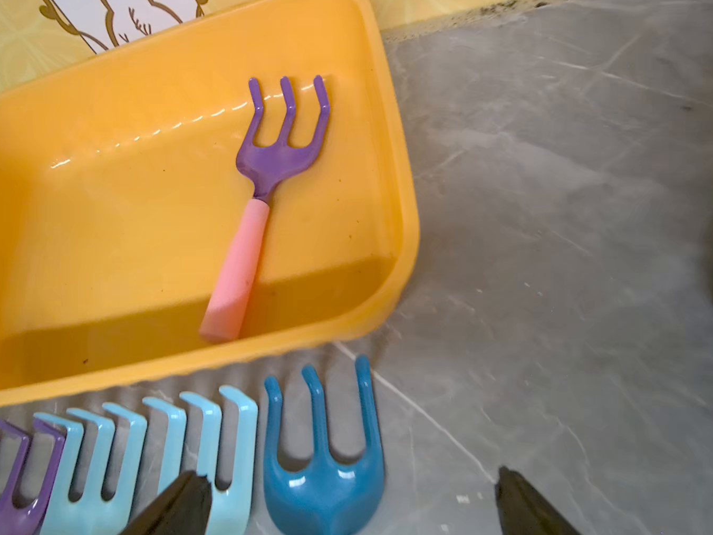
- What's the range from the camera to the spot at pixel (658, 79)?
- It's about 27.0 centimeters away.
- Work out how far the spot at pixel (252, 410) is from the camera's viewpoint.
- Somewhere near 22.3 centimeters.
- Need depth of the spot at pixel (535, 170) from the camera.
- Close to 25.9 centimeters.
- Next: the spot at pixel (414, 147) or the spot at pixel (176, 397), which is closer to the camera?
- I'd say the spot at pixel (176, 397).
